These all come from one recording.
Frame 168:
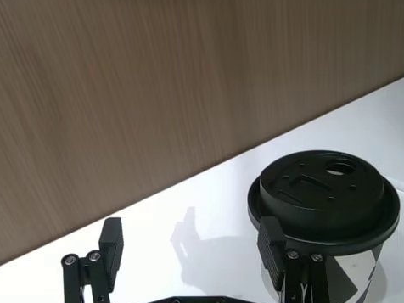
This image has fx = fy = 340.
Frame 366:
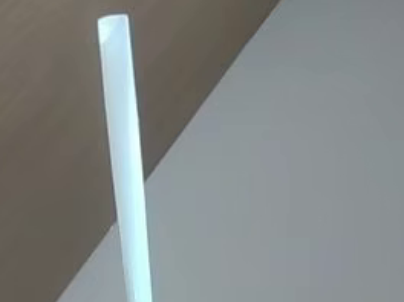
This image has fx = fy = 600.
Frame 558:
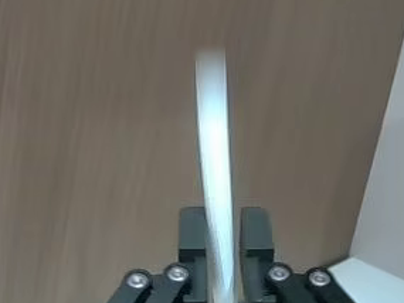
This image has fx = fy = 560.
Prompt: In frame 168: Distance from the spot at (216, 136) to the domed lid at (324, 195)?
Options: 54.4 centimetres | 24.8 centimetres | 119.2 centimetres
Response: 24.8 centimetres

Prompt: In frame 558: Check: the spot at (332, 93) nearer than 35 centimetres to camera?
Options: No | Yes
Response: No

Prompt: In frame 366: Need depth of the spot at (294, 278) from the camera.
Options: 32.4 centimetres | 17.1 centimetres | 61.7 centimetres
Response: 61.7 centimetres

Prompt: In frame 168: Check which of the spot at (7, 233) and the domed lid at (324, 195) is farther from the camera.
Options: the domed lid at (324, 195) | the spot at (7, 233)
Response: the spot at (7, 233)

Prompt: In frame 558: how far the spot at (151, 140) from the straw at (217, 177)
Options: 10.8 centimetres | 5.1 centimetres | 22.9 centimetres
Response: 22.9 centimetres

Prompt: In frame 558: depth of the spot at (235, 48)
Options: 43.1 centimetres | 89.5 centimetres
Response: 43.1 centimetres

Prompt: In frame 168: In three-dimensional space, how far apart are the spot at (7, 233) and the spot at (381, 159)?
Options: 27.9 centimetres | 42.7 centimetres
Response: 42.7 centimetres

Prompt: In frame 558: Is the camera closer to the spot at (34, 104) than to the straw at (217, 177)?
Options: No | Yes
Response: No

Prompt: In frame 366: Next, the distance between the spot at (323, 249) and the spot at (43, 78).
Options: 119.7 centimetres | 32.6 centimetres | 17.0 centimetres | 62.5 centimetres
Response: 32.6 centimetres

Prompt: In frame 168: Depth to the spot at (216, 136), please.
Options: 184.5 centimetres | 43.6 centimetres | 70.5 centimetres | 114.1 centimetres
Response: 43.6 centimetres

